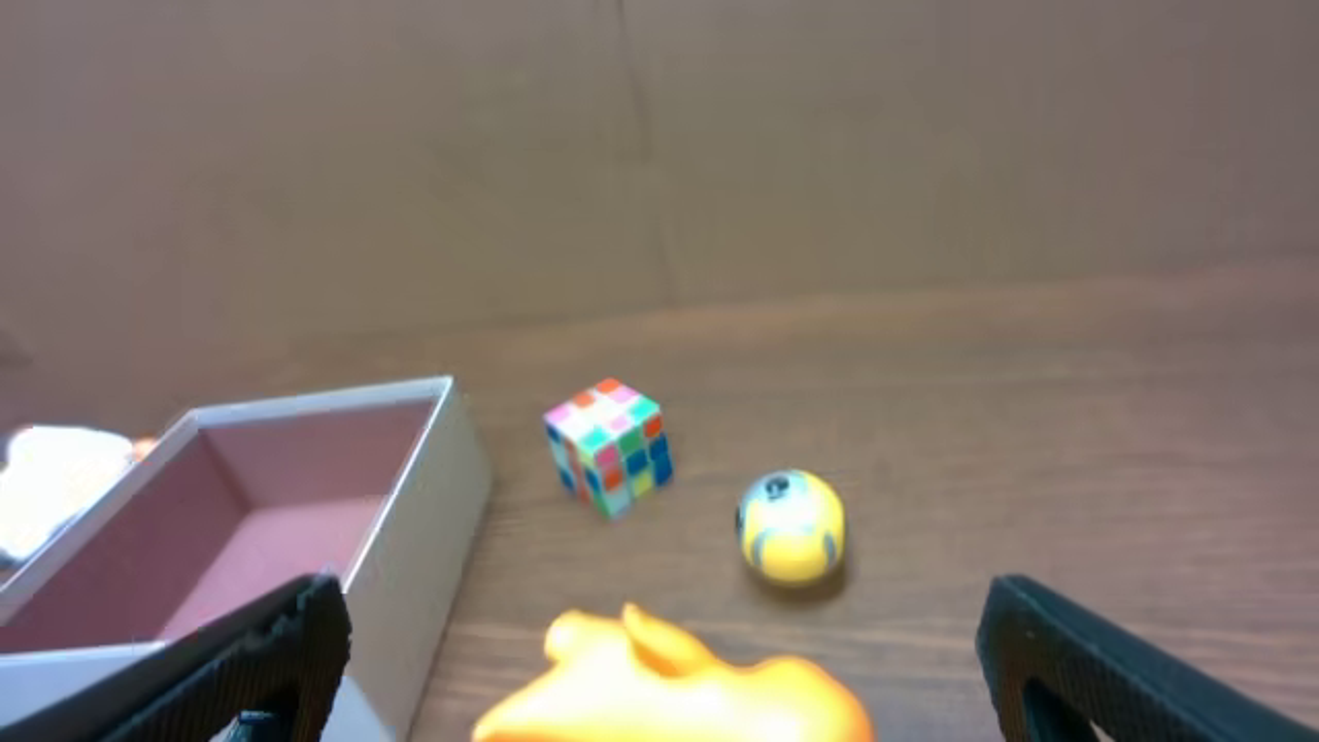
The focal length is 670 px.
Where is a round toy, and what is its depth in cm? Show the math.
Position in the image: (790, 512)
Edge pixels: (791, 470), (791, 584)
Size in the image = 584 - 470 = 114 px
Physical size ≈ 5.7 cm
Depth = focal length · physical size / size in the image = 670 · 5.7 / 114 = 33.5 cm
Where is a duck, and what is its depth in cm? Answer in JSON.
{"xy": [633, 687], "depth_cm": 26.0}
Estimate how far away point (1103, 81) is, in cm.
51.6
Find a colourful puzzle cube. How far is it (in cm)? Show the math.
Position in the image: (606, 425)
Edge pixels: (581, 394), (640, 496)
Size in the image = √((640 - 581)² + (496 - 394)²) = 118 px
Physical size ≈ 7.7 cm
Depth = focal length · physical size / size in the image = 670 · 7.7 / 118 = 43.7 cm
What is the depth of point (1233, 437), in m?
0.40
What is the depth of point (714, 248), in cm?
63.3
